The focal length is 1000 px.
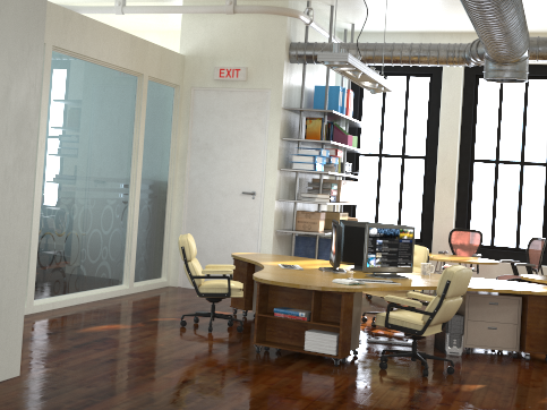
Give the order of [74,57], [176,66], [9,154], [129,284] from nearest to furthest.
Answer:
[9,154] < [74,57] < [129,284] < [176,66]

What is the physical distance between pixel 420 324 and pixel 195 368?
2168 millimetres

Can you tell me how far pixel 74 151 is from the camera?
470 inches

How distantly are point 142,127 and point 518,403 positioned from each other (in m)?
6.72

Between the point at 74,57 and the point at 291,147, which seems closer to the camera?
the point at 74,57

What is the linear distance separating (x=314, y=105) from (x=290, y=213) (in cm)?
181

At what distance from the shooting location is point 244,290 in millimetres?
12568

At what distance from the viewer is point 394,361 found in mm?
10345

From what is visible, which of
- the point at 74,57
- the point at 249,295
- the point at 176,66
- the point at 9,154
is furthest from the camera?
the point at 176,66

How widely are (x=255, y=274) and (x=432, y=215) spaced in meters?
8.60

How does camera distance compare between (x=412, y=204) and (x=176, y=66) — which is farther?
(x=412, y=204)

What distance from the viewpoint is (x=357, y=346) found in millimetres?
10449

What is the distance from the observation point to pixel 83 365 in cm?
842

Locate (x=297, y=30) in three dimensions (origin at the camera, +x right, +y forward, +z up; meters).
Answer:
(0.35, 15.45, 2.65)

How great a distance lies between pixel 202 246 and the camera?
1520cm

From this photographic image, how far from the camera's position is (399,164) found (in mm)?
24225

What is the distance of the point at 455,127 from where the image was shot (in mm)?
17919

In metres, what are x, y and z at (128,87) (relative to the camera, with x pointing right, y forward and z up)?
(-1.93, 13.41, 1.57)

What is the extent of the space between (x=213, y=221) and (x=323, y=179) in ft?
7.49

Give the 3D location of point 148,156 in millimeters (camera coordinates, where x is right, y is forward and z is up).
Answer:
(-1765, 14314, 680)

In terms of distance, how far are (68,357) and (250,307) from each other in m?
4.17

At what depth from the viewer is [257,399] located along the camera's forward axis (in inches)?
310

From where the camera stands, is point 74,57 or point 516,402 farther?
point 74,57
